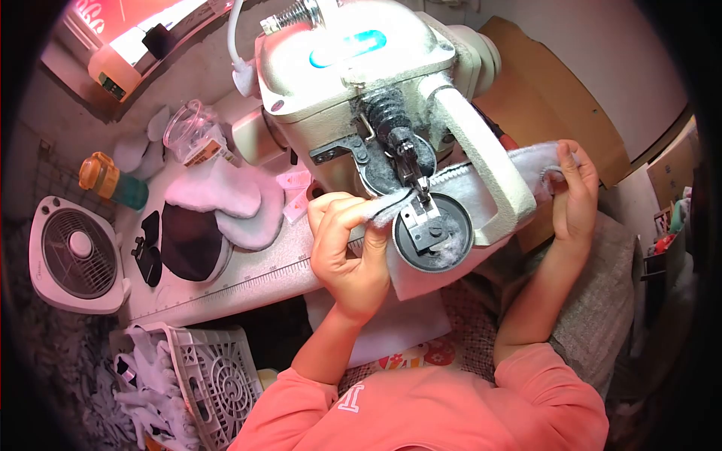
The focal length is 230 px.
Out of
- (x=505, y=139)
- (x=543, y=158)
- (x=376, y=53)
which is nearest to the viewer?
(x=376, y=53)

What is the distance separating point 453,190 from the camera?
0.164 metres

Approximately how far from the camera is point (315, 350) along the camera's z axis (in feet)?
0.827

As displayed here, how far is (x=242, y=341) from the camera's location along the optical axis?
0.514m

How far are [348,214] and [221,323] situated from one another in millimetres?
549

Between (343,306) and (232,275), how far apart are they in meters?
0.231

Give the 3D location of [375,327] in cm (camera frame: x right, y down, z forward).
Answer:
(3.5, 20.2, 40.3)

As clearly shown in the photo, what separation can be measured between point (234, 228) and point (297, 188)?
0.379ft

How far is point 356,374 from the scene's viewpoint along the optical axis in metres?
0.364

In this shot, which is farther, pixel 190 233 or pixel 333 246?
pixel 190 233

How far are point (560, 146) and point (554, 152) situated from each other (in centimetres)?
1.0

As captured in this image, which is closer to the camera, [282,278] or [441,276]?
[441,276]

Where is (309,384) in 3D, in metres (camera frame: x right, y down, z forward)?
(-0.065, 0.225, 0.253)

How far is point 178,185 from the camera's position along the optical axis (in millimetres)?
296

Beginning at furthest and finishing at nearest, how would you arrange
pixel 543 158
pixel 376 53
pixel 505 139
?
pixel 505 139
pixel 543 158
pixel 376 53

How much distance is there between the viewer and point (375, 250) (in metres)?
0.180

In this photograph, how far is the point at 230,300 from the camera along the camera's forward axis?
0.323 meters

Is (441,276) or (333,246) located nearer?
(333,246)

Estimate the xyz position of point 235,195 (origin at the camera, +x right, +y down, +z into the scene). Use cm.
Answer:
(-18.3, -3.7, 31.3)

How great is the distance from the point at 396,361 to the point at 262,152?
0.387m

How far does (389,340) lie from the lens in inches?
15.24

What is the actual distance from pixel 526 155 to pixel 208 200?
0.395m

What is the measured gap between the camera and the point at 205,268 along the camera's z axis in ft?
0.963
